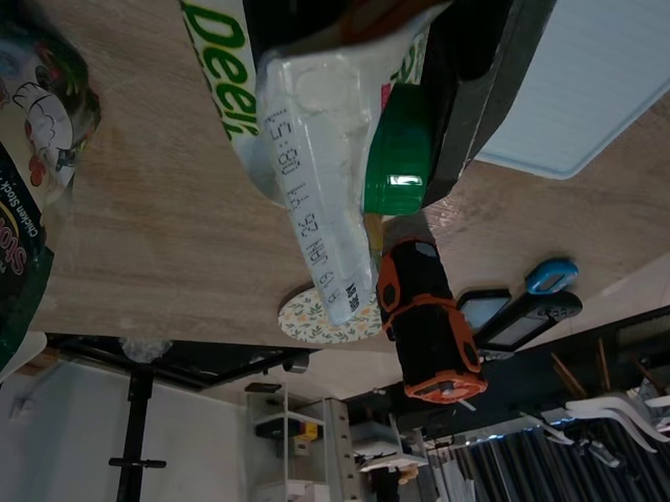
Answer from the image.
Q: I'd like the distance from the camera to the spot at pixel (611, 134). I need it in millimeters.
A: 351 millimeters
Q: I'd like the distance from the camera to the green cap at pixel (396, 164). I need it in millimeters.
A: 74 millimeters
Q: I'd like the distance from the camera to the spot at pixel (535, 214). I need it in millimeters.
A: 443 millimeters
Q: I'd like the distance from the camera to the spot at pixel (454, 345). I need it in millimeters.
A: 393 millimeters
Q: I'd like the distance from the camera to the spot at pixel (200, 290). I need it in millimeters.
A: 493 millimeters
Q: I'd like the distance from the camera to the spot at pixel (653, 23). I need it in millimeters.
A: 274 millimeters
